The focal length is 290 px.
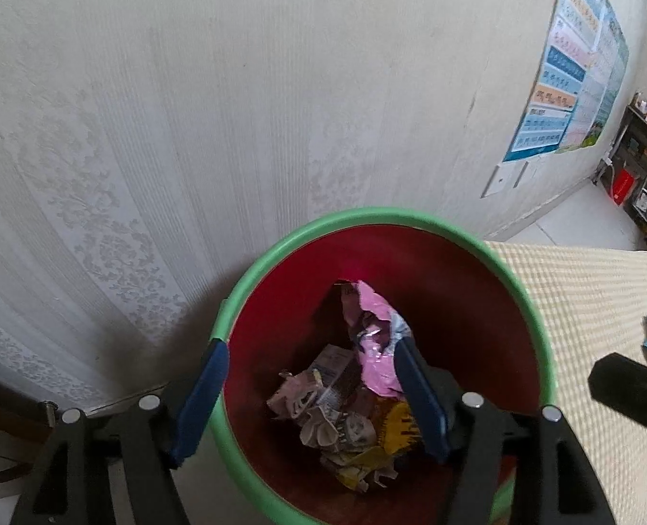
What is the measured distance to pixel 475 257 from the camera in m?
0.22

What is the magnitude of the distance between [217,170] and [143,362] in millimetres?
348

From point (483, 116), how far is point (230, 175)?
1.253 feet

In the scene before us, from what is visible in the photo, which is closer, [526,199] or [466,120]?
[466,120]

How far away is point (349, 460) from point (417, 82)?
0.42 metres

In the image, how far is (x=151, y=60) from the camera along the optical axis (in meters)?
0.14

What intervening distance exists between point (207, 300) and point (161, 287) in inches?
2.90

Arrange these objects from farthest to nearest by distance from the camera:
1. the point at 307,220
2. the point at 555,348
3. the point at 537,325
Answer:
the point at 307,220 > the point at 555,348 > the point at 537,325

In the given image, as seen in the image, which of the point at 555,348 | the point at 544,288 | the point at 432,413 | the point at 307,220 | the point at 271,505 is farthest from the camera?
the point at 307,220

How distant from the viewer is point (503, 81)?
0.32 meters

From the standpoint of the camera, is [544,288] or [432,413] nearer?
[432,413]

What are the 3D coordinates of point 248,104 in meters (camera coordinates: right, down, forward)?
(-0.060, -0.130, 0.210)

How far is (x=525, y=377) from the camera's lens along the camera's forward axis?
168 mm

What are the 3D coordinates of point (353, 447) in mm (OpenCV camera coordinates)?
(35, 202, 274)

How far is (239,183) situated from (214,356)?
20.3 centimetres

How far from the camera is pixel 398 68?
244mm

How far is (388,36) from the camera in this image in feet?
0.69

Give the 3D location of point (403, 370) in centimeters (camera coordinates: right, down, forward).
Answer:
(3.0, 4.0, 10.1)

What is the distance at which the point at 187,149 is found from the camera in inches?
8.30

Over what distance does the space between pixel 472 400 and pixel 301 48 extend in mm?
252

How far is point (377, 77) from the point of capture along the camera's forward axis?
244 mm

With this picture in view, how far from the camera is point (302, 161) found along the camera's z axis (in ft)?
0.93

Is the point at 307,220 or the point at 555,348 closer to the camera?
the point at 555,348
